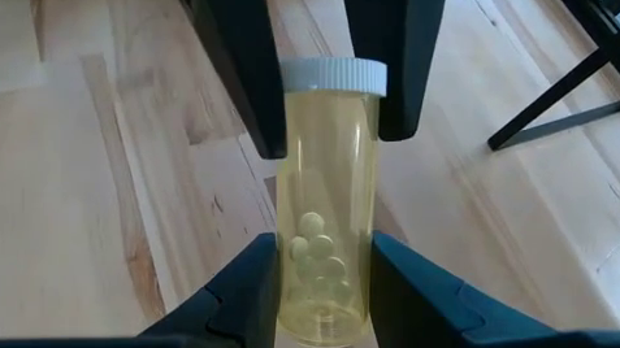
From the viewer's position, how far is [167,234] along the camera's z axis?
0.27 meters

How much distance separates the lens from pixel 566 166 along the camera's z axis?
1.261 ft

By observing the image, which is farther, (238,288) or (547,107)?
(547,107)

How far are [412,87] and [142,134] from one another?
24.3 centimetres

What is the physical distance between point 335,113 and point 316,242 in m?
0.03

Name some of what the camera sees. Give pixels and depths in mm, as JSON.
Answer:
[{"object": "yellow bottle", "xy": [325, 203], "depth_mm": 95}]

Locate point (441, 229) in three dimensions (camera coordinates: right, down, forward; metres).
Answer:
(0.099, 0.042, 0.324)

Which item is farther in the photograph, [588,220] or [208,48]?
[588,220]

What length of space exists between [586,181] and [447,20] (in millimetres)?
198

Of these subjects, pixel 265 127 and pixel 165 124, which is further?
pixel 165 124

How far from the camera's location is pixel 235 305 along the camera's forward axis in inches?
2.62

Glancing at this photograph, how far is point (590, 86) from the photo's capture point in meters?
0.44

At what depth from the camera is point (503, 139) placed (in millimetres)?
359

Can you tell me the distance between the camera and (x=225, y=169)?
0.30 metres

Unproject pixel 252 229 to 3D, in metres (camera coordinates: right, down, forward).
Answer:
(-0.039, 0.038, 0.286)

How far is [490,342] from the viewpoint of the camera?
0.06 metres

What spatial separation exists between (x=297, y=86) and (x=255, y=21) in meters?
0.02

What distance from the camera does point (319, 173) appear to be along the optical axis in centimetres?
9.5
